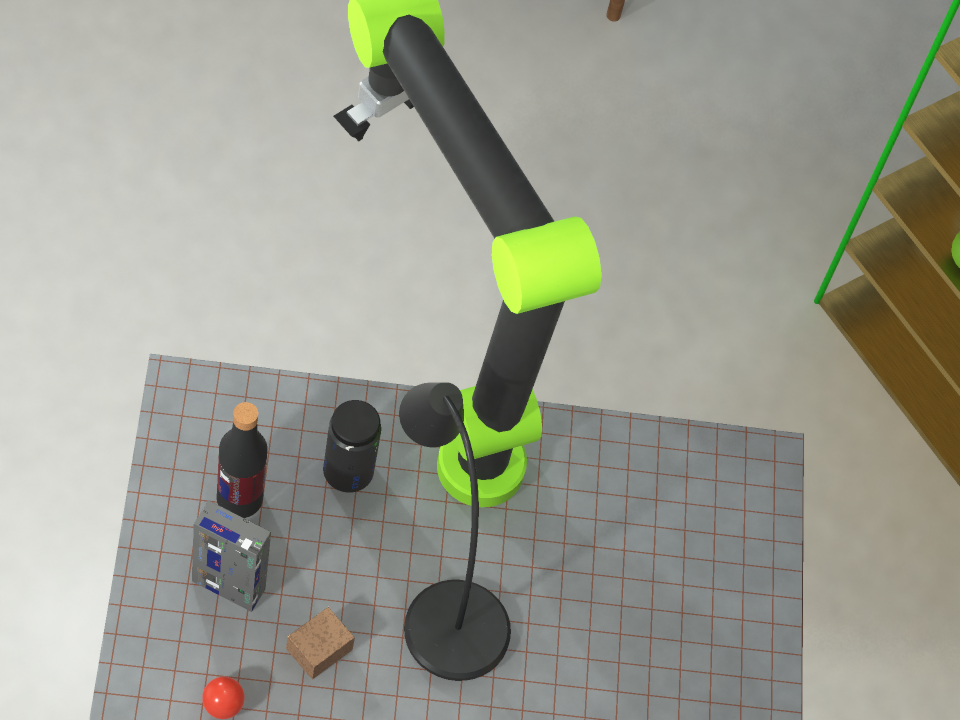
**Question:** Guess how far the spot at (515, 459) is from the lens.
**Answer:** 3.14 m

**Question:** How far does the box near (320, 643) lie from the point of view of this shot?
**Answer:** 2.97 m

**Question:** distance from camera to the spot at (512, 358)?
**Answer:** 2.82 m

